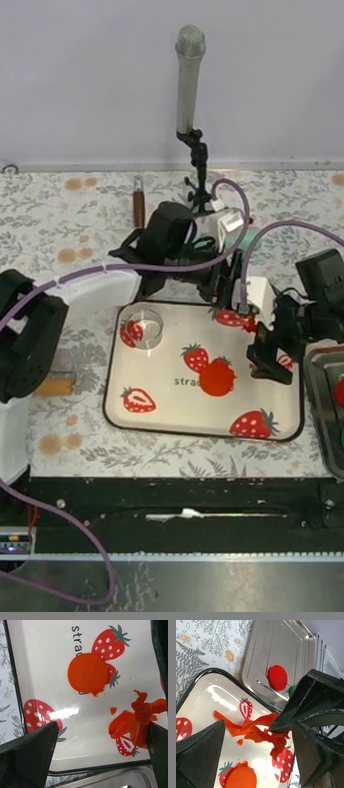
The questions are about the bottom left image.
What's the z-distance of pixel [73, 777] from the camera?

Roughly 26.1 centimetres from the viewpoint.

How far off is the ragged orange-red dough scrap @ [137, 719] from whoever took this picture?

The depth is 12.7 centimetres.

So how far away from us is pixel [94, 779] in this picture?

The camera is 25.5 centimetres from pixel [94, 779].

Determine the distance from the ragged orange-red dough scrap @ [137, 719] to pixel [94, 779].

I'd say 17.5 centimetres.

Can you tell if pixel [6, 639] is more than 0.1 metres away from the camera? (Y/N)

Y

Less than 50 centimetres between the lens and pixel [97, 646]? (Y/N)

Y

